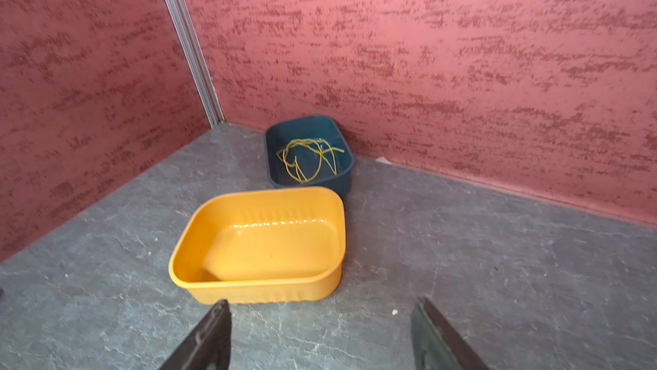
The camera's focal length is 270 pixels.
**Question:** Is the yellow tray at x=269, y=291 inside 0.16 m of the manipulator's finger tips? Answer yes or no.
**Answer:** no

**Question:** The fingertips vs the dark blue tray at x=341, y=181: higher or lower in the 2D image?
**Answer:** lower

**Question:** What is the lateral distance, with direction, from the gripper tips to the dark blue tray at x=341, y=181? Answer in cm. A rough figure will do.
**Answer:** 5 to the right

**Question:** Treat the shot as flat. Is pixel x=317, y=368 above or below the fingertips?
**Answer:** below

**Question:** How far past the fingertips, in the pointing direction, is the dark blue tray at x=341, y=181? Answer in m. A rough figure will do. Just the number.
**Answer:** 0.36

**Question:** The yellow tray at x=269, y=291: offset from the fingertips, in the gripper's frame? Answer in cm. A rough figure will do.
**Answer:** 6 to the left, 21 down, 18 forward

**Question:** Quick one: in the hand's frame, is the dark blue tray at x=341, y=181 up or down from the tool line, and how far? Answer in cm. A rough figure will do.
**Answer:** 16 down

